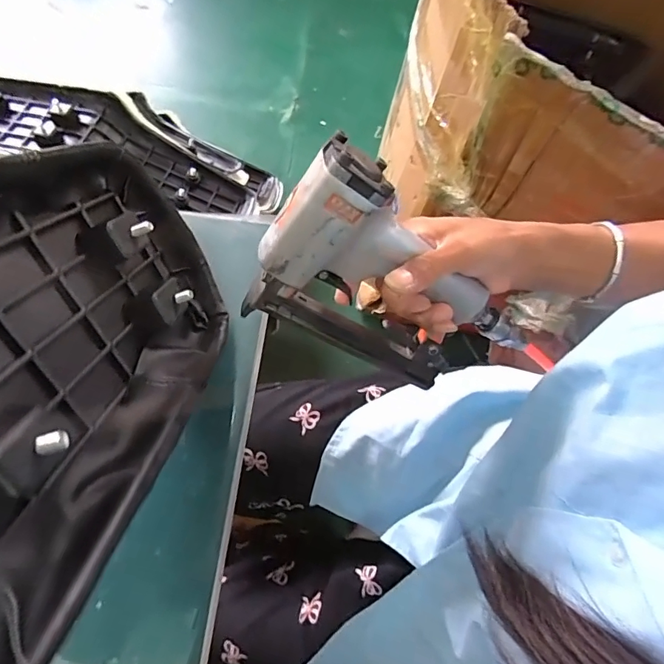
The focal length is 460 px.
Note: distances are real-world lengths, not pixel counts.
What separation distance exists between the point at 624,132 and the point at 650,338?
0.807 feet

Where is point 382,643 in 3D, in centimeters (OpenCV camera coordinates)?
(4.7, 29.4, 44.4)

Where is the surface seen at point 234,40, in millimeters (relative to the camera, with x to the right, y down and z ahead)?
(-330, -988, 1545)

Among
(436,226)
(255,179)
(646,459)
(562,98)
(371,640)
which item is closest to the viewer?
(646,459)

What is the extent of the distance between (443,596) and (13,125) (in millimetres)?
942

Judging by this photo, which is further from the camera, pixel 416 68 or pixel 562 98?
pixel 416 68

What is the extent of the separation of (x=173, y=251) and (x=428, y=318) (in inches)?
7.81

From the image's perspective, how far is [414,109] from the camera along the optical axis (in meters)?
0.66

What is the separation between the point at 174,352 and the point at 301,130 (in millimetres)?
1206

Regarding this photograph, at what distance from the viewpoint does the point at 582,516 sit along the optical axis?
0.861ft

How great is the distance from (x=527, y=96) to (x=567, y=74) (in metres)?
0.05

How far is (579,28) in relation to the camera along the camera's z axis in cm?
83.6

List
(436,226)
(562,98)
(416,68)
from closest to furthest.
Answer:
(436,226), (562,98), (416,68)

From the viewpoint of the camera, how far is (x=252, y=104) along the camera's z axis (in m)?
1.37

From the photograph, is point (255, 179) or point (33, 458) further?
point (255, 179)

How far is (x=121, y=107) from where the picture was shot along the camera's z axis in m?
0.78

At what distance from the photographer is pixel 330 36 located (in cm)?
145.6

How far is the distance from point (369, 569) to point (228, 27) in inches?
66.56

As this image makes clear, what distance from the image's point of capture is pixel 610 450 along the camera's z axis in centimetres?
24.9

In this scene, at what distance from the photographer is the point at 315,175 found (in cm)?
26.3

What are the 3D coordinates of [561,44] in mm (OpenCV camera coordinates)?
(423, -531, 838)

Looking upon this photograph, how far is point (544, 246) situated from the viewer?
327 millimetres

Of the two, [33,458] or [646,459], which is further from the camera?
[646,459]
